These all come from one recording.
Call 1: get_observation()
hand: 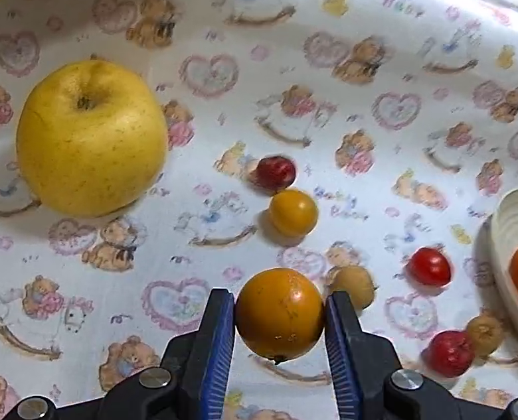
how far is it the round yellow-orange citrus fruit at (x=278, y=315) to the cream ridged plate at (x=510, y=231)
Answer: 25.7 cm
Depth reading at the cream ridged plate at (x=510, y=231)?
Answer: 28.1 cm
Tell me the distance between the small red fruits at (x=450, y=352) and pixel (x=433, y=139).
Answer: 17.0 cm
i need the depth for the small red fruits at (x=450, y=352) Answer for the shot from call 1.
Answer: 18.4 cm
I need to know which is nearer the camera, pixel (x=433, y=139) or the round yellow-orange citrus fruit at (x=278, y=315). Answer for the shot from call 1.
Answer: The round yellow-orange citrus fruit at (x=278, y=315)
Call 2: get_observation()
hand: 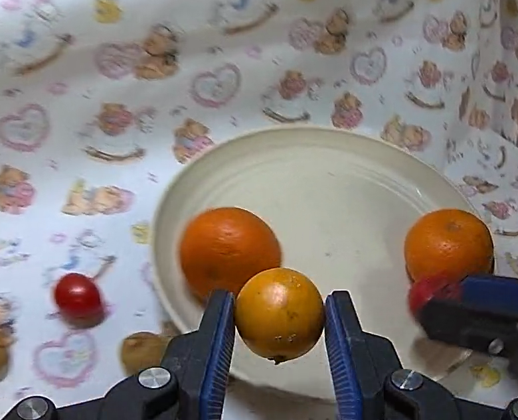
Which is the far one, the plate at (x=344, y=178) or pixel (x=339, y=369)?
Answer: The plate at (x=344, y=178)
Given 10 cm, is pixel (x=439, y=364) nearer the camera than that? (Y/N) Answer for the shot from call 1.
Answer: N
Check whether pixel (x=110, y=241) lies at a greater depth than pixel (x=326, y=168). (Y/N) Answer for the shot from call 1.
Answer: N
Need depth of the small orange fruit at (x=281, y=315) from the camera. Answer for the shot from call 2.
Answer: 11.2 cm
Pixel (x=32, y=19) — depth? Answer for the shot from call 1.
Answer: 20.6 cm
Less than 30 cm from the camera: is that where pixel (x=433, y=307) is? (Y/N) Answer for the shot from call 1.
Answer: Y
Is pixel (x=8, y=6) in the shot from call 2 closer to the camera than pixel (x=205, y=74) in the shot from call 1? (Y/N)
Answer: Y
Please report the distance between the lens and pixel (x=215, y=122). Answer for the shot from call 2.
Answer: 28.7 cm
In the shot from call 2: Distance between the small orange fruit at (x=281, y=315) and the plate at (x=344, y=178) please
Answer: 18.1 cm
